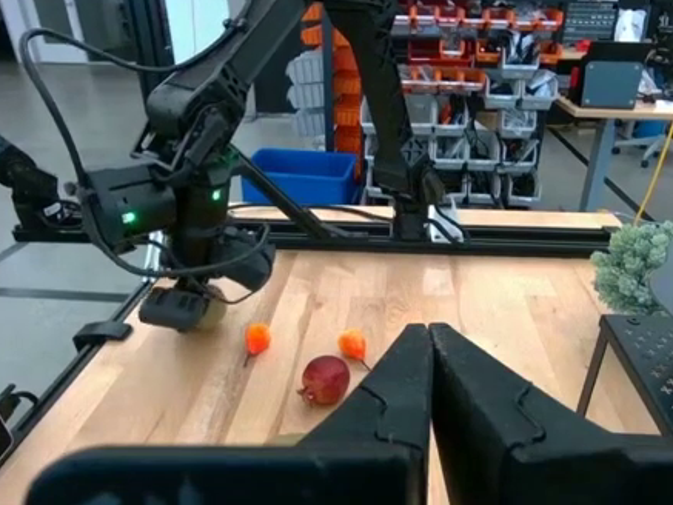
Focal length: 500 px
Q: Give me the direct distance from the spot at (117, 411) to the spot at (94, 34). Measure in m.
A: 6.014 meters
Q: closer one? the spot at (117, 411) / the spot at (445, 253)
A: the spot at (117, 411)
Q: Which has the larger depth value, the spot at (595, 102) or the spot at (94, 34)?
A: the spot at (94, 34)
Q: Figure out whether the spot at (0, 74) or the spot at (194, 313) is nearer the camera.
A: the spot at (194, 313)
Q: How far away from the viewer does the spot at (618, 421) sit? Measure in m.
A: 0.455 meters
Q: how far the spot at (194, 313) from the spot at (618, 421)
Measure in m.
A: 0.433 meters
